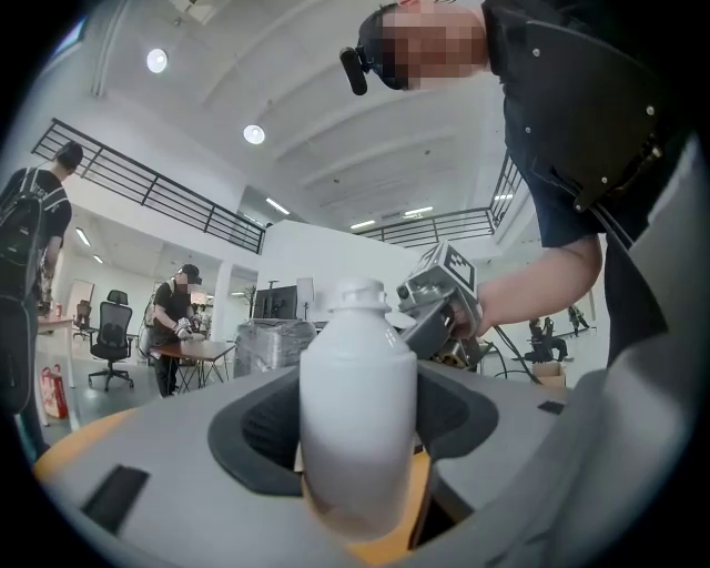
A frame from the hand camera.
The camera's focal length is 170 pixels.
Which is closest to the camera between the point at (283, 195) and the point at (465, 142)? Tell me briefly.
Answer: Should be the point at (465, 142).
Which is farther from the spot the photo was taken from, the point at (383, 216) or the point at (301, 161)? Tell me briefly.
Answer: Probably the point at (383, 216).
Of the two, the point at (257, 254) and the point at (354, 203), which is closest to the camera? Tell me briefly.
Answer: The point at (257, 254) is nearer the lens.
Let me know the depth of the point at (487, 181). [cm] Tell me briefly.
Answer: Roughly 418cm from the viewpoint.
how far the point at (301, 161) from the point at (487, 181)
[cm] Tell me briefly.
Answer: About 625cm.
